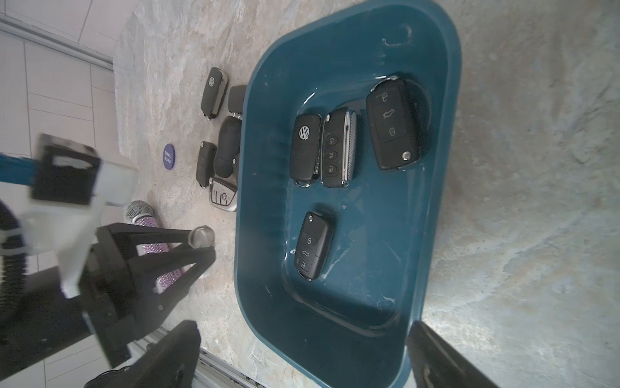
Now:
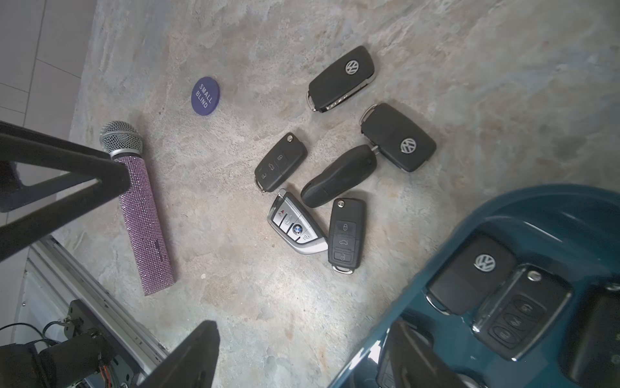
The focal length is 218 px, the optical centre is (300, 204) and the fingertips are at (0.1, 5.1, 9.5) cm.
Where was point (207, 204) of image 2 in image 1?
[188, 221]
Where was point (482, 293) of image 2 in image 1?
[314, 153]
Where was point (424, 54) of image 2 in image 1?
[243, 46]
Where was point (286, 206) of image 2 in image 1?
[215, 186]
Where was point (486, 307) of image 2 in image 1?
[319, 159]
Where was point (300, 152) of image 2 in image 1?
[209, 148]
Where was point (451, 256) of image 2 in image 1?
[291, 142]
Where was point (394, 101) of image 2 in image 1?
[242, 82]
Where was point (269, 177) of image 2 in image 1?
[201, 175]
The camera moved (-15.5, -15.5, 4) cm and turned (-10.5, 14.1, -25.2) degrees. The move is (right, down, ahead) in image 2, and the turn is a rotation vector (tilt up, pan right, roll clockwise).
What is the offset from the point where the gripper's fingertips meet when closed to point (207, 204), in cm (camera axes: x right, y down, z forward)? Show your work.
Match in image 1: (188, 221)
Lens distortion: small
With the camera's turn undone = (188, 221) rotated by (10.5, -14.1, 25.2) degrees = (120, 108)
Disparity in y = 108 − 204 = -96 px
Pixels from centre = 108 − 204 = -96 px
Depth = (focal length × move down − pixels from centre × move ahead) ÷ disparity = (218 × (-15.5) − (-96) × 4) ÷ (-96) = (-3379 − (-384)) ÷ (-96) = -2995 ÷ (-96) = 31.2 cm
Right of the camera = (x − centre x) × depth ÷ focal length = (207 − 300) × 31.2 ÷ 218 = -13.3 cm
Down from the camera = (y − centre y) × depth ÷ focal length = (204 − 204) × 31.2 ÷ 218 = 0.0 cm
Offset = (right, down, depth) − fingertips = (-13.3, 0.0, 31.2) − (0.1, 5.1, 9.5) = (-13.4, -5.1, 21.7) cm
Between the fingers? no
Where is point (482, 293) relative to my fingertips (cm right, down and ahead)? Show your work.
Match in image 1: (314, 153)
Lens distortion: small
With the camera's turn undone = (314, 153) rotated by (10.5, -14.1, 25.2) degrees = (292, 109)
Disparity in x = 292 − 482 = -190 px
Pixels from centre = 292 − 300 = -8 px
Depth = (focal length × move right − pixels from centre × move ahead) ÷ disparity = (218 × (-15.5) − (-8) × 4) ÷ (-190) = (-3379 − (-32)) ÷ (-190) = -3347 ÷ (-190) = 17.6 cm
Right of the camera ≈ 14.8 cm
Down from the camera ≈ 6.7 cm
Offset = (right, down, depth) − fingertips = (14.8, 6.7, 17.6) − (0.1, 5.1, 9.5) = (14.7, 1.6, 8.1) cm
Between the fingers? no
